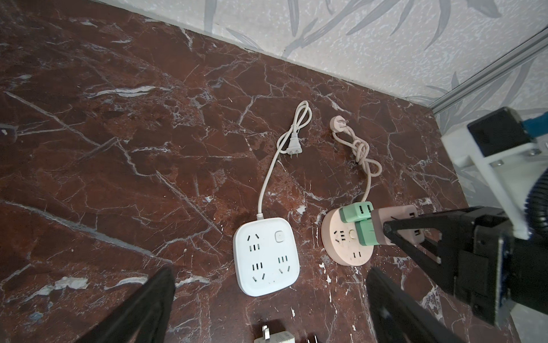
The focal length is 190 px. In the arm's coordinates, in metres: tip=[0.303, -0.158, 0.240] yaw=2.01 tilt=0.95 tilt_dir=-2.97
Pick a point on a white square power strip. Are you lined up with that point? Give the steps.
White square power strip: at (267, 265)
Going straight down, the gripper lands at: (218, 271)
Error right in the picture ≈ 0.068 m
Error up in the picture ≈ 0.008 m
Picture right, in the arm's axes = (cos(yaw), sin(yaw)) = (cos(2.01), sin(2.01)) = (-0.425, 0.905)
Picture up, in the arm's axes = (-sin(yaw), cos(yaw)) = (-0.905, -0.425)
Move = error right × picture right + error up × picture up = 0.068 × (-0.425, 0.905) + 0.008 × (-0.905, -0.425) = (-0.036, 0.058) m
Goal = tip + move = (0.303, -0.158) + (-0.036, 0.058) = (0.267, -0.100) m
Distance to move = √((-0.036)² + 0.058²) = 0.068 m
Lined up (within 0.02 m)? 0.068 ≥ 0.02, so no
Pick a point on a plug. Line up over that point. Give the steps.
Plug: at (337, 124)
Going straight down, the gripper lands at: (218, 271)
Error right in the picture ≈ 0.239 m
Error up in the picture ≈ 0.290 m
Picture right, in the arm's axes = (cos(yaw), sin(yaw)) = (cos(2.01), sin(2.01)) = (-0.425, 0.905)
Picture up, in the arm's axes = (-sin(yaw), cos(yaw)) = (-0.905, -0.425)
Move = error right × picture right + error up × picture up = 0.239 × (-0.425, 0.905) + 0.290 × (-0.905, -0.425) = (-0.364, 0.093) m
Goal = tip + move = (0.303, -0.158) + (-0.364, 0.093) = (-0.061, -0.065) m
Distance to move = √((-0.364)² + 0.093²) = 0.376 m
Lined up to begin with (within 0.02 m)? 0.376 ≥ 0.02, so no
